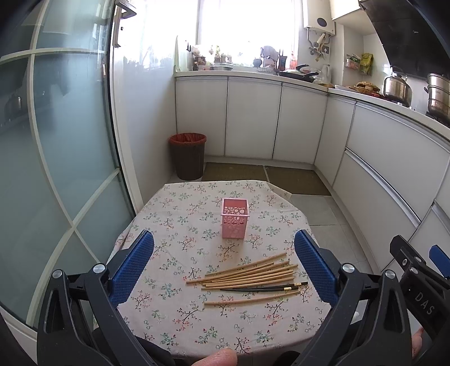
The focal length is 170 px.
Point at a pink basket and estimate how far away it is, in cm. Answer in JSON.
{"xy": [235, 209], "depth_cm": 53.3}
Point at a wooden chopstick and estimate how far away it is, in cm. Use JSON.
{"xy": [292, 292], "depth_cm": 35.0}
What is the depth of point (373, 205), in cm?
65.0
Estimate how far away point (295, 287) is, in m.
0.363
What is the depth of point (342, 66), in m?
1.103
